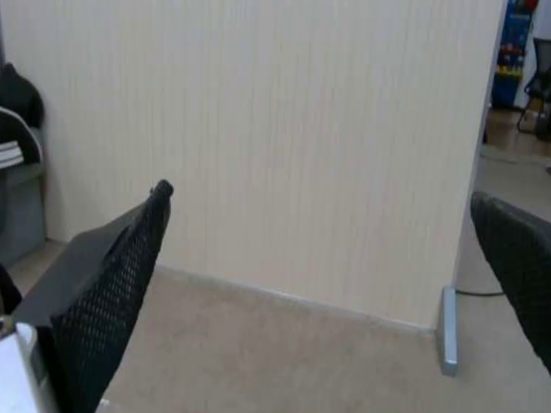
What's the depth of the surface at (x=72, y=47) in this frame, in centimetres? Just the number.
96.6
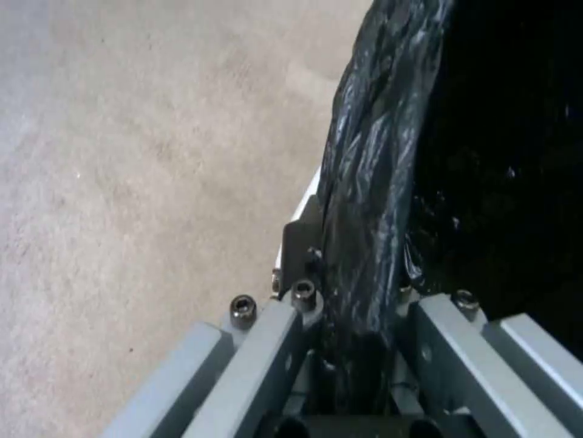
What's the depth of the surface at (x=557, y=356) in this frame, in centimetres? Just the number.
7.3
